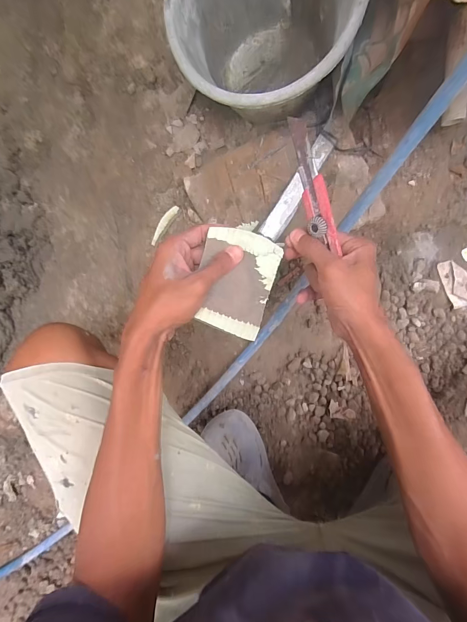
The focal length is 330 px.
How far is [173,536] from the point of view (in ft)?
1.201

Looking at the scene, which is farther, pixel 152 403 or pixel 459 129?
pixel 459 129

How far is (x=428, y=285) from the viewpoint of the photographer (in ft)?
1.938

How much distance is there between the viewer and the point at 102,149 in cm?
64.7

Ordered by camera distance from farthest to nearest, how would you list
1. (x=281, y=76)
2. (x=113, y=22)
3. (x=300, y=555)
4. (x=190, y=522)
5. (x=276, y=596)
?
(x=113, y=22), (x=281, y=76), (x=190, y=522), (x=300, y=555), (x=276, y=596)

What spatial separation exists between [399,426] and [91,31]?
83.2cm

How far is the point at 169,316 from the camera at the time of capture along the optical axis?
32.2 centimetres

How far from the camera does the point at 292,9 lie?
0.537 meters

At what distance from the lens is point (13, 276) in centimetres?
64.3

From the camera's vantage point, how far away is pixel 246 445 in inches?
23.61

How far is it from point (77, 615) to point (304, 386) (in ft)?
1.515

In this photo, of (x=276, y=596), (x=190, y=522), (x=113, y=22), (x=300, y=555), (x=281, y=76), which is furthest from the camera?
(x=113, y=22)

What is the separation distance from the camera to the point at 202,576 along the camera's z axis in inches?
14.47

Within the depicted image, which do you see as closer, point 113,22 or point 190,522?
point 190,522

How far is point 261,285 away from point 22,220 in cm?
57.7

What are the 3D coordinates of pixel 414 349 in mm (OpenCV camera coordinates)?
(330, 69, 605)

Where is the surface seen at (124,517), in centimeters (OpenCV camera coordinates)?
(-9.9, 18.8, 30.3)

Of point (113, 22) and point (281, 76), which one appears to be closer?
point (281, 76)

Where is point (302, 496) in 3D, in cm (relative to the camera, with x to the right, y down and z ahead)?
(13.5, 36.0, 64.5)

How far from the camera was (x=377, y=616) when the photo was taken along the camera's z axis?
224 mm

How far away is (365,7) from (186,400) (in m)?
0.657

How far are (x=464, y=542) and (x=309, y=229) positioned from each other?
314 mm

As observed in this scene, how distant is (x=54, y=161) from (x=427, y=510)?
82.2 cm
